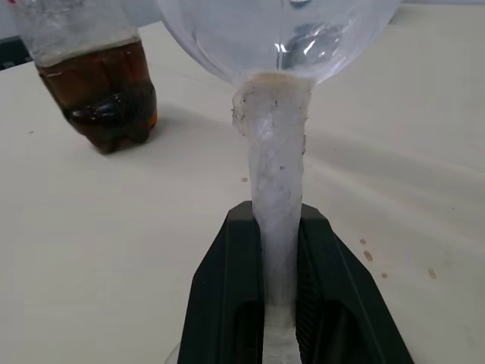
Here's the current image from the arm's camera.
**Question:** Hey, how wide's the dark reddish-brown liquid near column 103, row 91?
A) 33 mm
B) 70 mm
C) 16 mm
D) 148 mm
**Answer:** B

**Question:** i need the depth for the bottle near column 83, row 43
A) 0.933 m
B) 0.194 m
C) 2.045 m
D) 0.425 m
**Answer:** B

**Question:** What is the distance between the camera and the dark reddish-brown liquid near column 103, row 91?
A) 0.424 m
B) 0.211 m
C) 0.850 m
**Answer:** B

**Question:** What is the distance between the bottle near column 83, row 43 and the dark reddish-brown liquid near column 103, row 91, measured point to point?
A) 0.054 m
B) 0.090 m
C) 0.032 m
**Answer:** C

